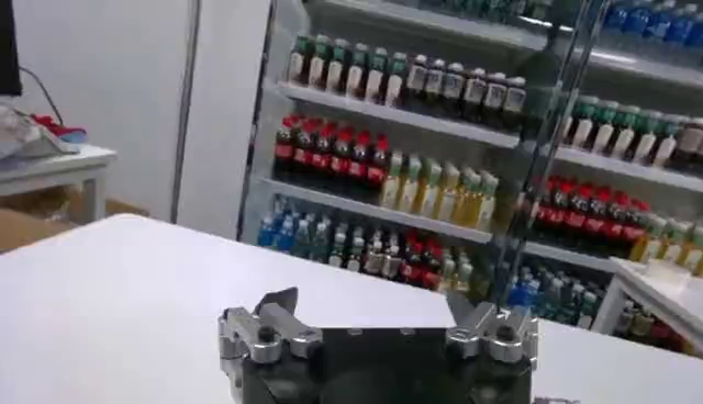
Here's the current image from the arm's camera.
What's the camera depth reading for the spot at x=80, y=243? 0.51 m
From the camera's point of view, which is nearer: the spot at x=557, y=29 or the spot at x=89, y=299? The spot at x=89, y=299
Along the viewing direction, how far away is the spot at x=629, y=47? 1.28 m
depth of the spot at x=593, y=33 1.11 m
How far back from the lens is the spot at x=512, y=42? 1.26 m
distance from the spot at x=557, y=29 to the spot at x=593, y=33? 0.13 m
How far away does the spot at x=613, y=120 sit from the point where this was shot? 1.29 m
